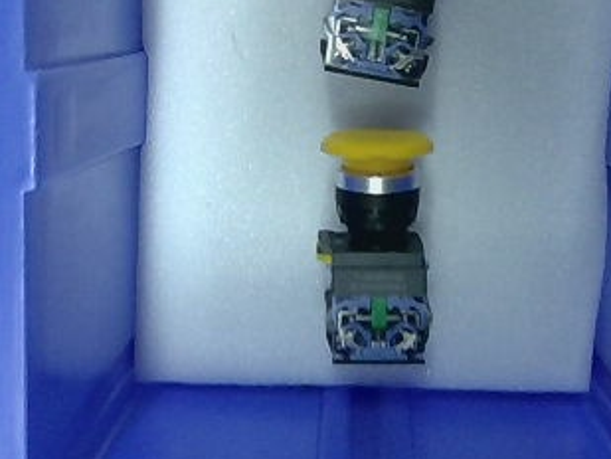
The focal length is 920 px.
Has the spot at (515,28) got more than 20cm of space between it and the camera? (Y/N)

Y

How far away from the viewer does the spot at (299,250) sit?

34.5cm

Camera-to-spot at (447,56) range?

32.7cm

Depth to the spot at (127,370), please.

34.8cm

